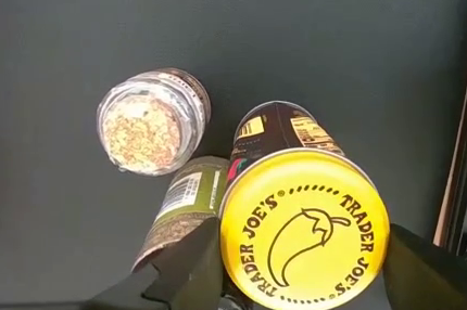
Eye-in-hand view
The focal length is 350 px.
Q1. If the gripper moved right, as seen from its wrist camera, would that carry it toward the jar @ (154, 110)?
A1. no

Q2. Two claims: the yellow lid is to the left of the jar, or the yellow lid is to the right of the jar, from the camera's view. Which direction appears in the true claim: left or right?
A2. right

Q3. Could the gripper sweep through the whole right half of the photo and hit the yellow lid?
A3. yes

